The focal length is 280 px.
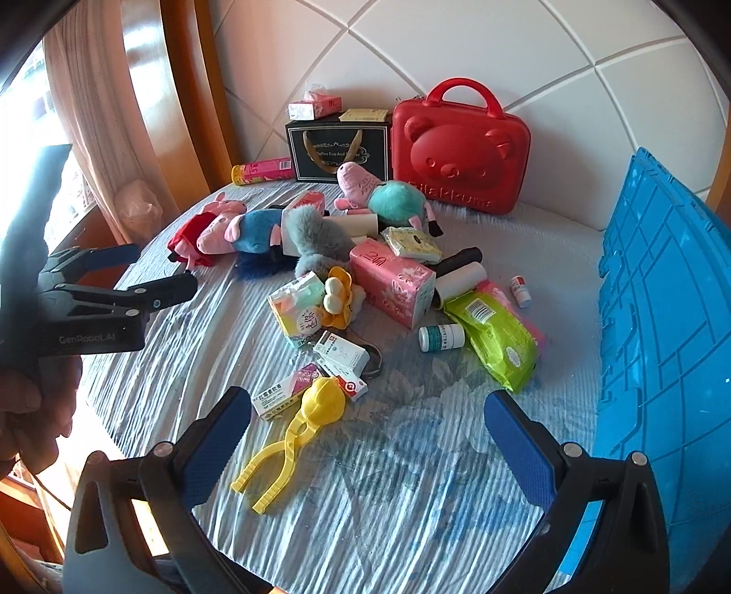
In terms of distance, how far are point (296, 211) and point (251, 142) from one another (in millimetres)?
713

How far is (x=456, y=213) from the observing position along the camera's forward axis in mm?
597

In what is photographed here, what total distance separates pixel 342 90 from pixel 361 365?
0.716 meters

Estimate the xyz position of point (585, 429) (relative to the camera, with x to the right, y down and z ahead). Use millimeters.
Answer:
(320, 173, 286)

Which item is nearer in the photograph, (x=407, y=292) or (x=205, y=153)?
(x=407, y=292)

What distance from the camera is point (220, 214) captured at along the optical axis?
503 mm

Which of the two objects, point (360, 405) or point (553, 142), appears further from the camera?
point (553, 142)

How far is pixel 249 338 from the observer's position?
16.55 inches

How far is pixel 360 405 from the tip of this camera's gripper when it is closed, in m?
0.237

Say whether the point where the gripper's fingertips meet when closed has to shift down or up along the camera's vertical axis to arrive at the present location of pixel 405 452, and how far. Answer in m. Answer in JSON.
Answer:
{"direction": "down", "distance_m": 0.135}

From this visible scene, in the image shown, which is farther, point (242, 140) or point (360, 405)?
point (242, 140)

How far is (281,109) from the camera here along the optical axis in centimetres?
69.6

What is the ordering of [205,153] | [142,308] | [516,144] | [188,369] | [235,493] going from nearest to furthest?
1. [142,308]
2. [235,493]
3. [188,369]
4. [516,144]
5. [205,153]

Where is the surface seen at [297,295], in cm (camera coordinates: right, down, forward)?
(-8.8, -1.9, 36.0)

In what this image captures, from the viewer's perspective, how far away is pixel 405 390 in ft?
1.175

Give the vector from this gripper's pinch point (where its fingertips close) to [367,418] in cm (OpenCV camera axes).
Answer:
(0.1, 10.0, 21.0)

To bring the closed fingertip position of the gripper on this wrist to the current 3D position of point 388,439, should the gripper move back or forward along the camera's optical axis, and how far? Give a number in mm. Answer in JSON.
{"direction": "forward", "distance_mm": 190}

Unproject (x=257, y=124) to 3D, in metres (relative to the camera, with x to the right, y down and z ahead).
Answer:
(-0.368, -0.635, 0.762)

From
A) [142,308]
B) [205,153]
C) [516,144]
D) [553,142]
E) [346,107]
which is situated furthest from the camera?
[205,153]

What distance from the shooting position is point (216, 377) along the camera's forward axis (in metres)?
0.379

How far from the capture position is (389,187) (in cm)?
47.1

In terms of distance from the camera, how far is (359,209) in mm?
531

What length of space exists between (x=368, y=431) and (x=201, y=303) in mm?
386

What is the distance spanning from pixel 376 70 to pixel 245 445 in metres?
0.836

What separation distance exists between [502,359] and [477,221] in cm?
37.1

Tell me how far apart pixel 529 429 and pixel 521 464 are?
0.013 metres

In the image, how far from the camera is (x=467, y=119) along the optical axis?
0.433 metres
